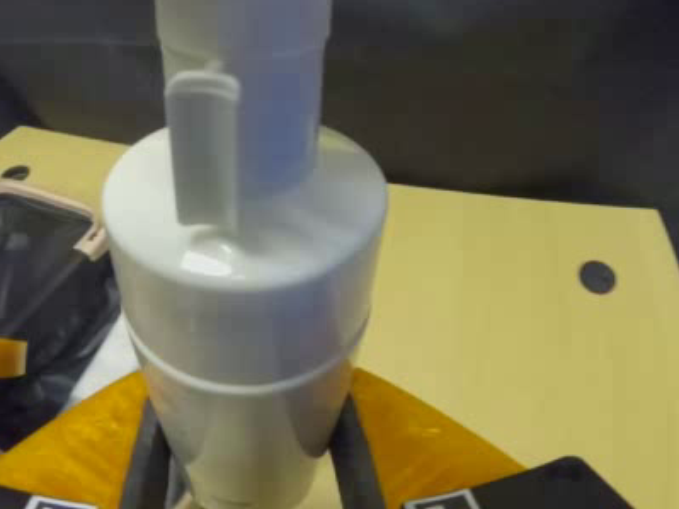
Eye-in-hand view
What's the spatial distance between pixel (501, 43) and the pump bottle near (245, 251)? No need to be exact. 0.58 meters
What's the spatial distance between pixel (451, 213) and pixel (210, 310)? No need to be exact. 0.62 meters
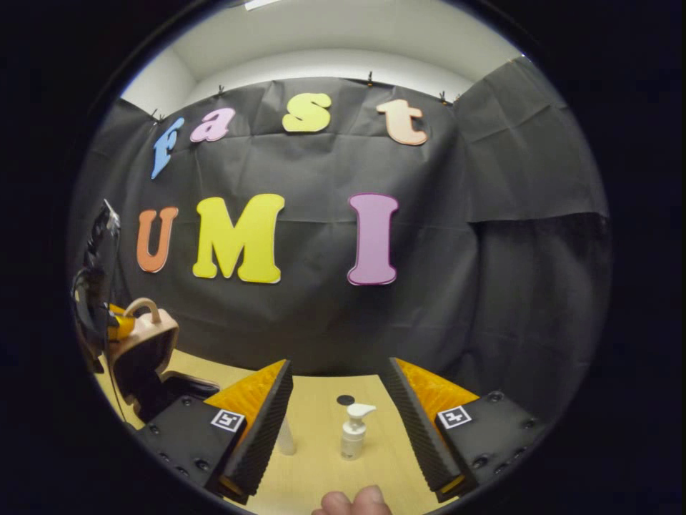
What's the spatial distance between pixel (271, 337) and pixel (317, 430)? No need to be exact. 0.38 meters
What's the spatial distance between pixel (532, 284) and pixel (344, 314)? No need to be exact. 0.68 meters
